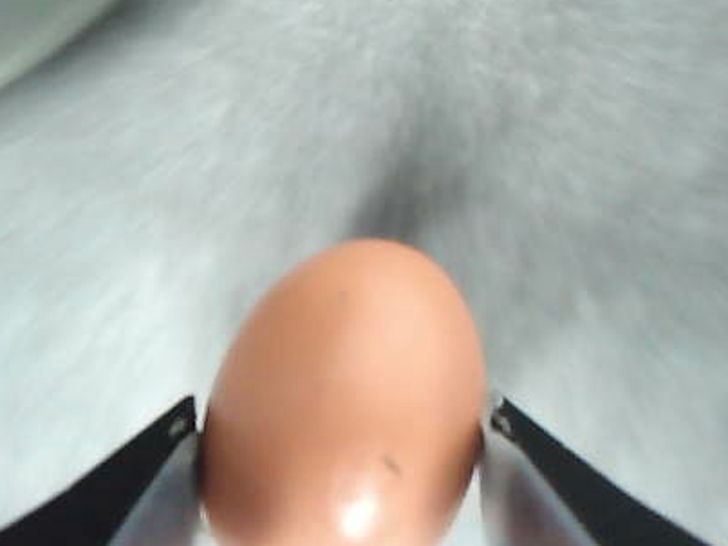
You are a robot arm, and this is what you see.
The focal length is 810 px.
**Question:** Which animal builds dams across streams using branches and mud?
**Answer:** Beavers build dams across streams using branches and mud.

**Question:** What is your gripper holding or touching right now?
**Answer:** I have a brown egg between my gripper's fingers.

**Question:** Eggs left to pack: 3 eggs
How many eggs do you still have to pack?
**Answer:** 3 eggs.

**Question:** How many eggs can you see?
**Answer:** I can see one egg.

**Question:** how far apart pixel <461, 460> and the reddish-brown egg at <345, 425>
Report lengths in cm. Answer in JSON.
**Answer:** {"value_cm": 2.0}

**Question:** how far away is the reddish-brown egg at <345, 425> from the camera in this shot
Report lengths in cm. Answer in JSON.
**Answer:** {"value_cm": 10.7}

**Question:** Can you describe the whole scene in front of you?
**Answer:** A smooth brown egg with a couple of small dark specks sits between two dark gripper fingers. Behind it is a blurry pale grey surface with a darker streak. Part of a pale, rounded object shows in the top left corner.

